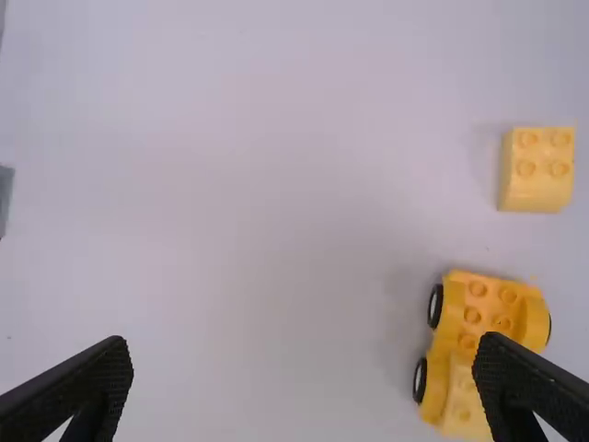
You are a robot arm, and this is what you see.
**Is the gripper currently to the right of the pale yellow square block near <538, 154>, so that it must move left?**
No

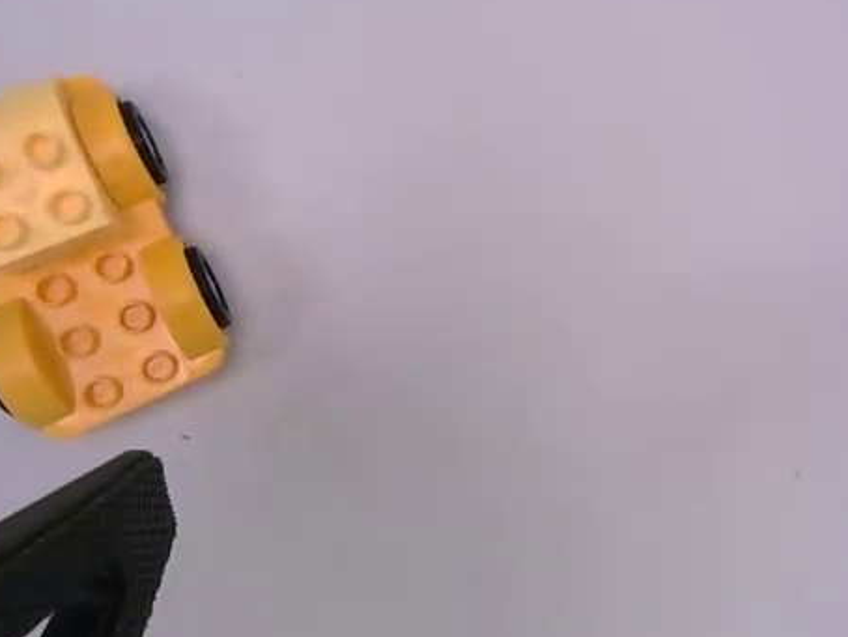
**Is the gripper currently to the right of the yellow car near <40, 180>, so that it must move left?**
Yes

